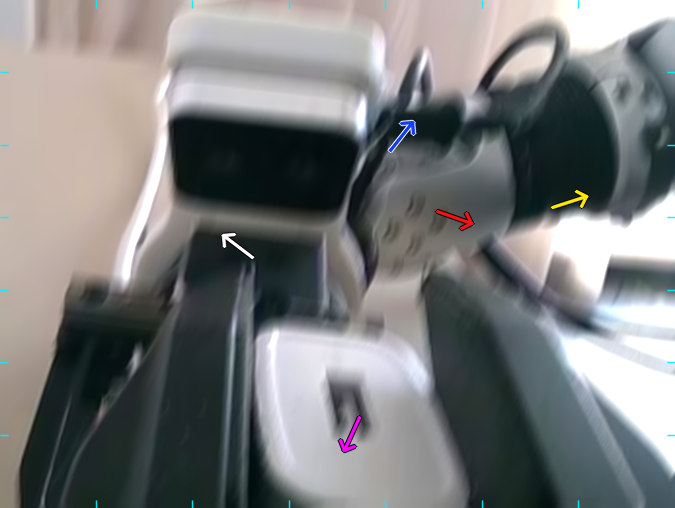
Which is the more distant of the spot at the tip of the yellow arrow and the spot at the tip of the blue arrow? spot at the tip of the yellow arrow
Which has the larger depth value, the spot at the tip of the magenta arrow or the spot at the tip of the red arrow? spot at the tip of the red arrow
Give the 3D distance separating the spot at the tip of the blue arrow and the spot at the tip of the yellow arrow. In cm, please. 13.5
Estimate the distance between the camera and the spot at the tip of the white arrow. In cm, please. 19.0
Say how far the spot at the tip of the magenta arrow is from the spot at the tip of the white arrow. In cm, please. 11.8
